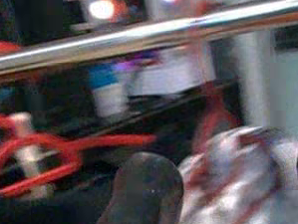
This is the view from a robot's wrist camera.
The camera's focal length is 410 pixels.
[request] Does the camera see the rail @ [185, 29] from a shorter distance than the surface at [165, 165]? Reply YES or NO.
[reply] NO
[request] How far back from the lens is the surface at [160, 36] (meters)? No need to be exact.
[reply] 0.31 meters
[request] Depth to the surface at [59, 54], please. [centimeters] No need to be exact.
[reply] 34 centimeters
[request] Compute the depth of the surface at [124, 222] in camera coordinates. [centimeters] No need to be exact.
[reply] 7 centimeters
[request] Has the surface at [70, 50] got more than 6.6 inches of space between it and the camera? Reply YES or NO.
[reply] YES
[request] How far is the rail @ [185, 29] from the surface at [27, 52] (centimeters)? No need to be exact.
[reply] 13 centimeters
